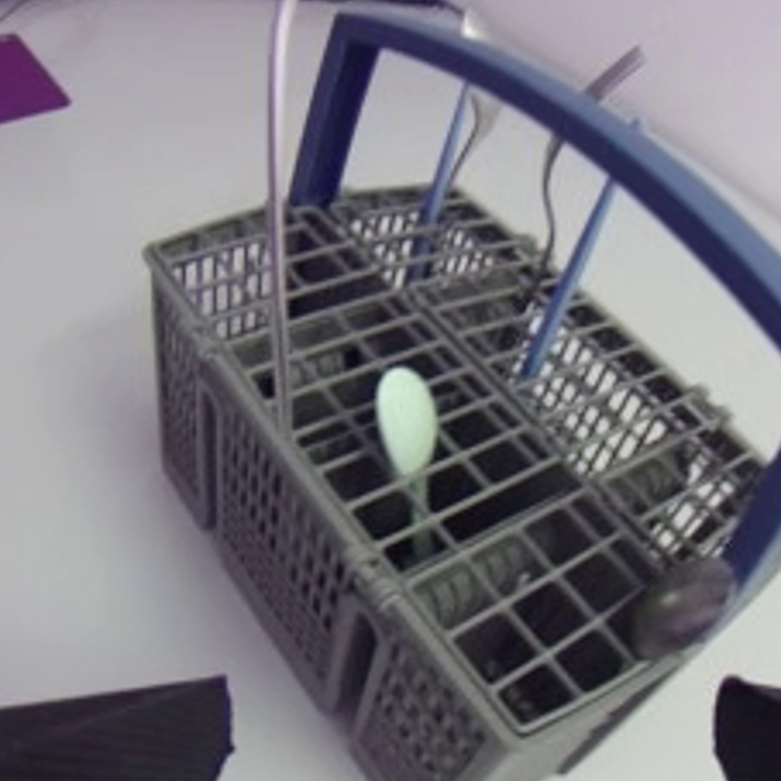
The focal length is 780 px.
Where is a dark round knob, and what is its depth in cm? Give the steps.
Location: (679, 596)
Edge pixels: (637, 651), (724, 563)
Size in pixels = sqrt((724 - 637)**2 + (651 - 563)**2) = 124 px
Physical size ~ 3.2 cm
Depth = focal length * physical size / size in pixels = 780 * 3.2 / 124 = 20.1 cm
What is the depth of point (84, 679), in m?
0.270
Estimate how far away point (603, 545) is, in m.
0.219
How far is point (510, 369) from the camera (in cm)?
26.2
